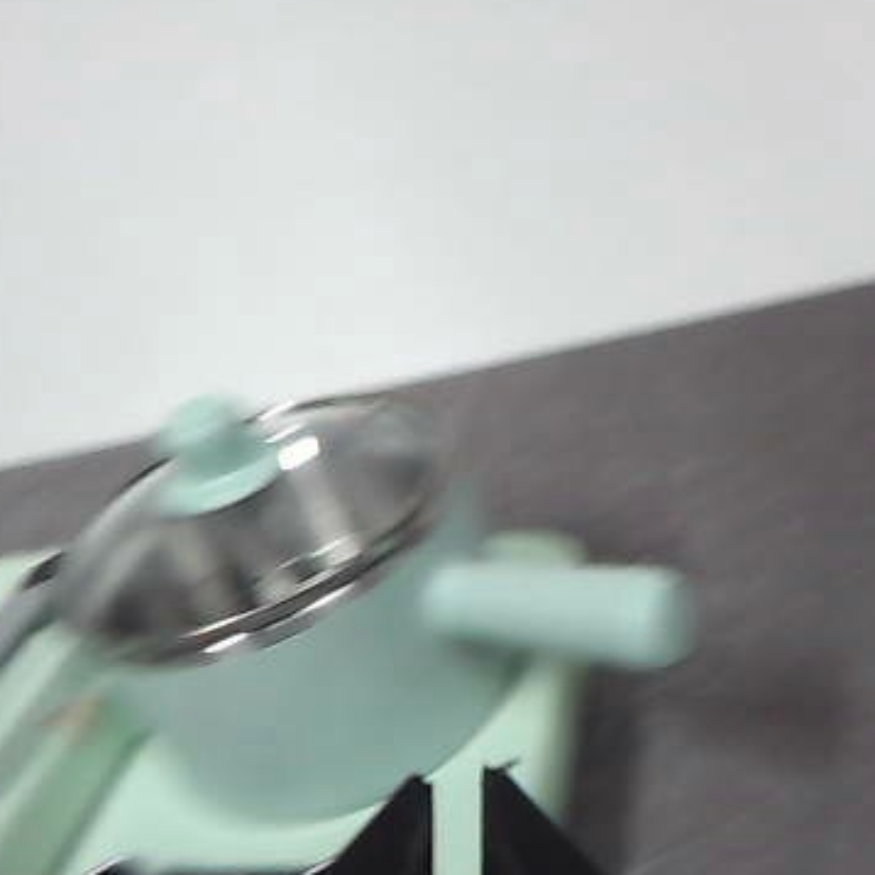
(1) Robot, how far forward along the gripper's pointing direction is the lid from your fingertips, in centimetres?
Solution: About 27.0 centimeters
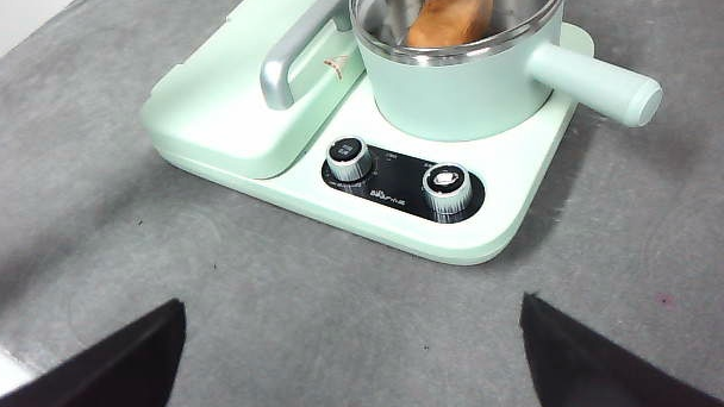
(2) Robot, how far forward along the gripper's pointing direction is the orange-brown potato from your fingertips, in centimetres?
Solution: About 31.2 centimeters
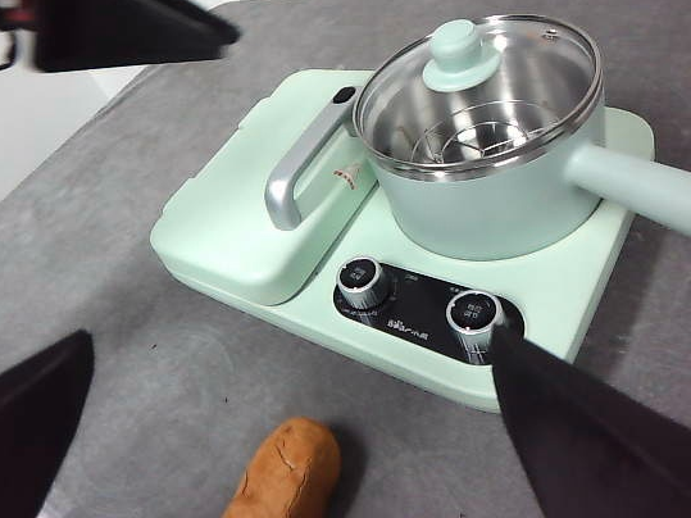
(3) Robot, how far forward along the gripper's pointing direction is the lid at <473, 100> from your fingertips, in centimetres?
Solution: About 28.0 centimeters
